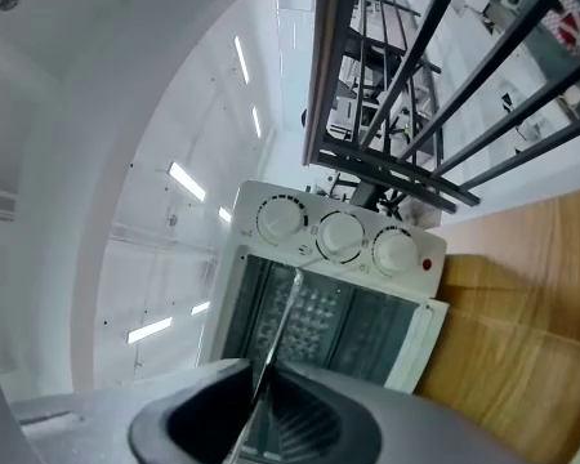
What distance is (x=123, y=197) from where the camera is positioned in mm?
2268

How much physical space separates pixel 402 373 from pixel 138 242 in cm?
369.0

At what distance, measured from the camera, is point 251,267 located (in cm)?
21.1

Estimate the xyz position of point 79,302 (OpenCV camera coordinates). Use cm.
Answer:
(-130.6, 38.5, 74.1)

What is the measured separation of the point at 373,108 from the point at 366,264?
2088mm

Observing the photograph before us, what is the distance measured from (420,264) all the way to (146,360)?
15.147 ft

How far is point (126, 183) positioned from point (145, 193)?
0.398 m

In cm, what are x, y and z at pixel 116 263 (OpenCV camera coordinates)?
(-261.8, 38.6, 224.7)

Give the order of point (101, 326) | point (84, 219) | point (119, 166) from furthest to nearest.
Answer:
point (101, 326), point (119, 166), point (84, 219)

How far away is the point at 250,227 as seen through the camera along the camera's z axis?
7.87 inches

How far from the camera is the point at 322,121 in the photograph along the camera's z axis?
1.814ft

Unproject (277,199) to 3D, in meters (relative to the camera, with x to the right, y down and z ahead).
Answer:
(-0.012, -0.034, 0.200)

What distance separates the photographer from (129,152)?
1032mm

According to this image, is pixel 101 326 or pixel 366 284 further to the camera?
pixel 101 326

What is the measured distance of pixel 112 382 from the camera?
1838mm

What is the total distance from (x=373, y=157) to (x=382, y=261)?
0.760 meters

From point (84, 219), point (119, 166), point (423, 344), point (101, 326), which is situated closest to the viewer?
point (423, 344)

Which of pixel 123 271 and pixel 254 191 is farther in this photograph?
pixel 123 271

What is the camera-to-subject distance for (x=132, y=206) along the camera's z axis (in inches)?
96.95

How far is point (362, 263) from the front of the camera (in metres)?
0.199

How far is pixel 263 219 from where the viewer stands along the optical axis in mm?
197

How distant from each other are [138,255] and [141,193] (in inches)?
41.87

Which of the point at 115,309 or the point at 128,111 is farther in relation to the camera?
the point at 115,309
